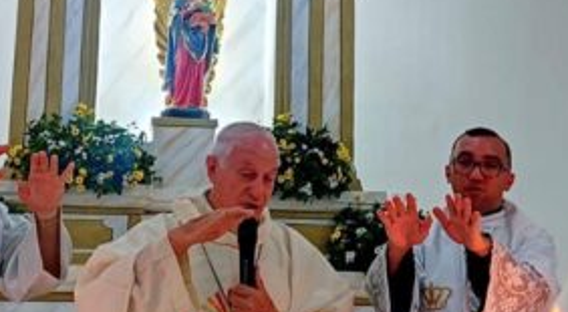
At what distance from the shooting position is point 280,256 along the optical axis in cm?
302

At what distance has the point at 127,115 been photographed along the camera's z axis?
6.40 metres

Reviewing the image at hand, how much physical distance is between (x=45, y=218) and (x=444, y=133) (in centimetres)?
465

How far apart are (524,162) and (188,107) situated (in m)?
2.82

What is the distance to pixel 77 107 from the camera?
5.16m

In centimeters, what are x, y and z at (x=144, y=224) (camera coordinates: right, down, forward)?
(-47, 23, 305)

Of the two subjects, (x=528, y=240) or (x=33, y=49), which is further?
(x=33, y=49)

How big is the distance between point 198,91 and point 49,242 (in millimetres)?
2886

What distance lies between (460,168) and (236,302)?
131 cm

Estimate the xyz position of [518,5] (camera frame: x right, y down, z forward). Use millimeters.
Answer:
(1771, -1148, 7235)

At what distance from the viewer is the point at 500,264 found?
292cm

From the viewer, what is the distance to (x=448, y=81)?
7020 mm

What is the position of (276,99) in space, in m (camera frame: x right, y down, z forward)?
(-0.05, -0.34, 5.67)

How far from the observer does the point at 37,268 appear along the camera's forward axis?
279 centimetres

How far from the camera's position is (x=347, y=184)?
5252 mm

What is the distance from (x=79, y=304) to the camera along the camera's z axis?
105 inches

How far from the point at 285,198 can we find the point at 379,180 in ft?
6.03

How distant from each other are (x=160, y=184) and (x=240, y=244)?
2.71 metres

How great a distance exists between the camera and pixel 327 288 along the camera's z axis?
2.95 m

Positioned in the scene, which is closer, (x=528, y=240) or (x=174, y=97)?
(x=528, y=240)
